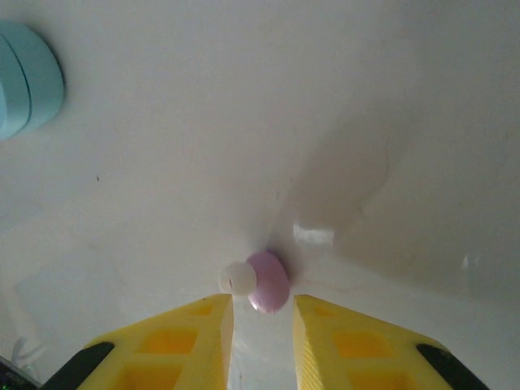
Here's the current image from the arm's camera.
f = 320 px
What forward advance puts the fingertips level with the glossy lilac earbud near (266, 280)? 0.012m
